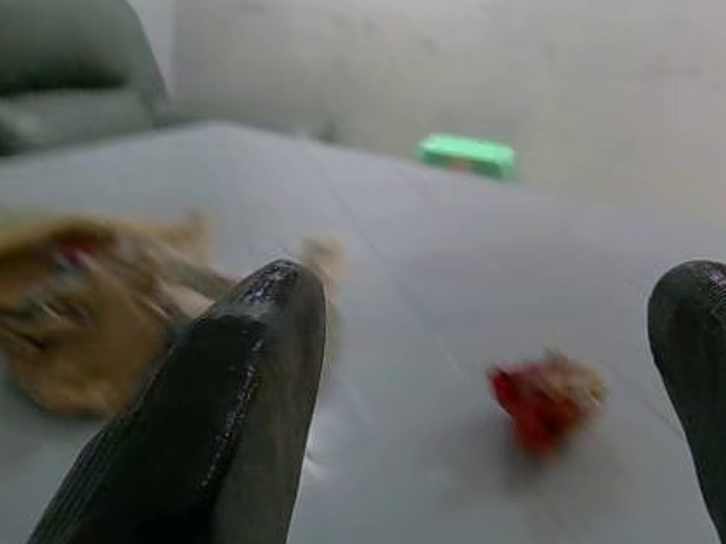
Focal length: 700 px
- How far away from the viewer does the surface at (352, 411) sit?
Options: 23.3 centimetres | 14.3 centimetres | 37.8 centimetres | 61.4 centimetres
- 37.8 centimetres
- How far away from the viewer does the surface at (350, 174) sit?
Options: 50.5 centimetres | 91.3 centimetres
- 91.3 centimetres
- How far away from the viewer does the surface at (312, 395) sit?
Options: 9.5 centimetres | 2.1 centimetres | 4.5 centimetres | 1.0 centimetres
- 9.5 centimetres
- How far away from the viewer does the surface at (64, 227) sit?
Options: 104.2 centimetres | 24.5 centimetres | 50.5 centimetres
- 50.5 centimetres
